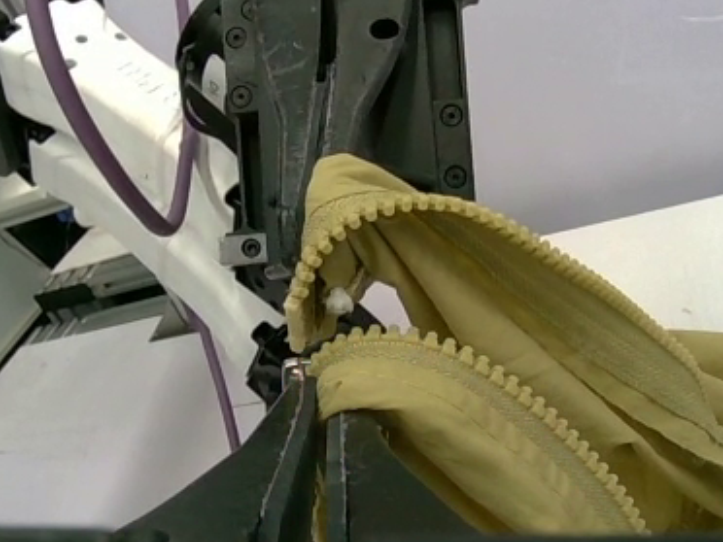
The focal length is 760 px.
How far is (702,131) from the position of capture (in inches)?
26.84

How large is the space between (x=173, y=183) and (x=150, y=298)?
0.598 meters

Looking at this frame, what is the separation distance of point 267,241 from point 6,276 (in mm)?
2949

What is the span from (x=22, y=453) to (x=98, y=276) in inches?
12.02

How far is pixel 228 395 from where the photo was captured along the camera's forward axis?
2.234 feet

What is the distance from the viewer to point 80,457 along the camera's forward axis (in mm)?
715

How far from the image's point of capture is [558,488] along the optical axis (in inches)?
5.47

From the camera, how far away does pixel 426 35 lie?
23.7 centimetres

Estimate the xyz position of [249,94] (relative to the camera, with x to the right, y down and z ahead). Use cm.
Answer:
(-3.3, -5.2, 22.7)

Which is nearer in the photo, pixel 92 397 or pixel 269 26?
pixel 269 26

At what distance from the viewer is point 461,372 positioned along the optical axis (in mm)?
140

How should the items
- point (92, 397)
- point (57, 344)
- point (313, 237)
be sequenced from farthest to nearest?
point (57, 344)
point (92, 397)
point (313, 237)

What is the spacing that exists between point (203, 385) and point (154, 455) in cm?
9.1

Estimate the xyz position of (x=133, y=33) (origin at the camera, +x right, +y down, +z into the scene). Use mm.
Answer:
(-215, -223, 726)

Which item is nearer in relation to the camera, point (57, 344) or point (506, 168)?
point (506, 168)

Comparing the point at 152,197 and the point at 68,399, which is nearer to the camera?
the point at 152,197

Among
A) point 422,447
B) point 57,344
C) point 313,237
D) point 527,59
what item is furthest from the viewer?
point 57,344

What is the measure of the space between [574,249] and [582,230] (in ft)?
0.107

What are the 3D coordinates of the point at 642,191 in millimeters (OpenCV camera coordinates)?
(265, -75, 723)

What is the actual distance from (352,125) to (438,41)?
69 millimetres

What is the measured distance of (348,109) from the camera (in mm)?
187

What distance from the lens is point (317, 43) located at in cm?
20.9

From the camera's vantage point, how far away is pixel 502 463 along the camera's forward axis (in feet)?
0.441
